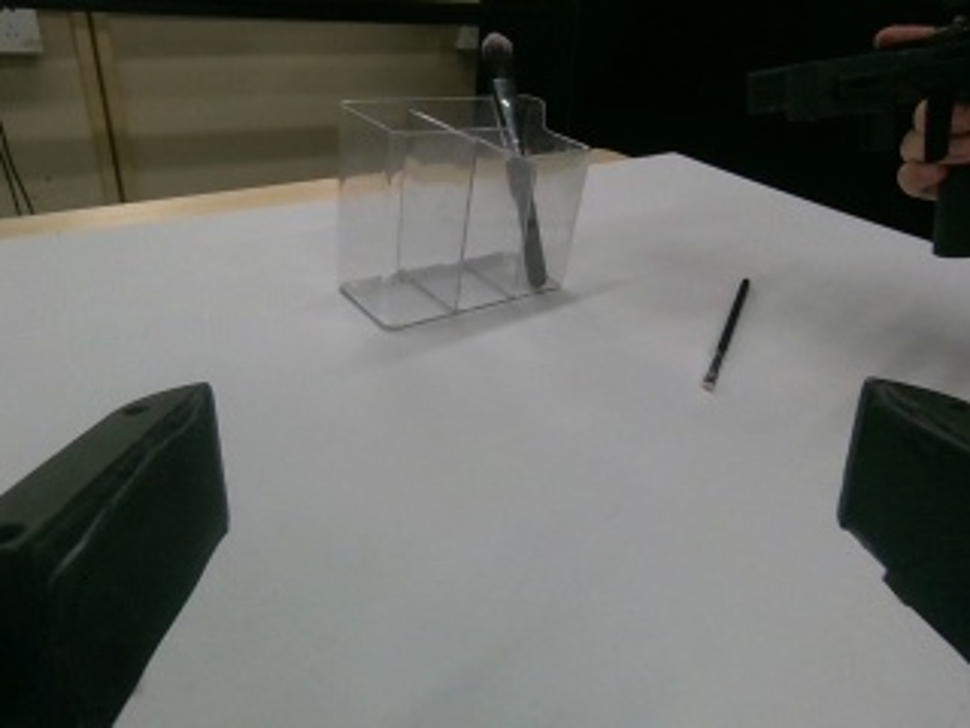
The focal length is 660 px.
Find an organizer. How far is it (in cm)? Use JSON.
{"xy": [456, 204], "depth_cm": 31.9}
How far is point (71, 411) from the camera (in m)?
0.261
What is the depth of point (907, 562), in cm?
8.0
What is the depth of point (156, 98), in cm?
139.1
